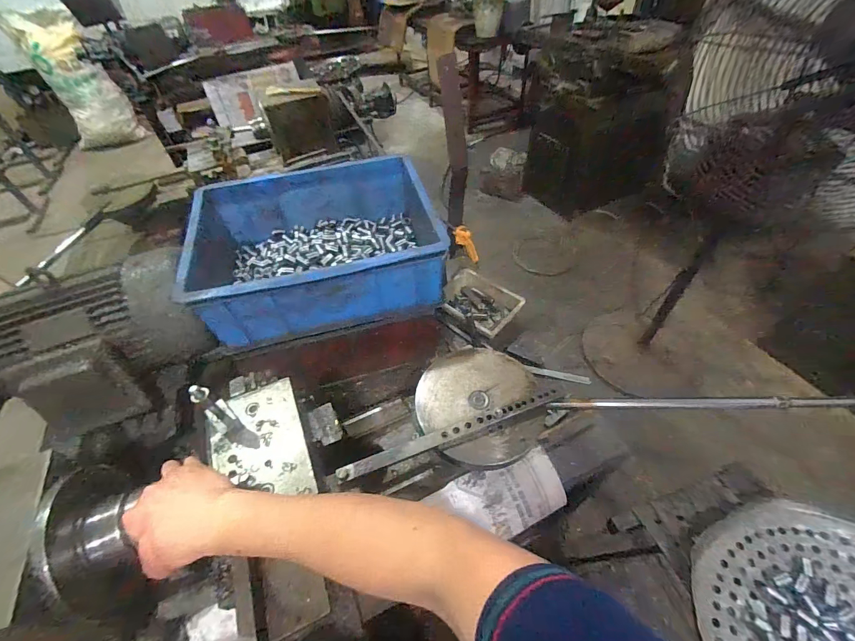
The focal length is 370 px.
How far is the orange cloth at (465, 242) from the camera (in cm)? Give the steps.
Endpoints: (462, 225), (475, 263)
Actual size ~ 10.8 cm
Apparent size = sqrt((475 - 462)**2 + (263 - 225)**2) = 40 px
Distance from the camera = focal length * actual size / apparent size = 370 * 10.8 / 40 = 99.9 cm
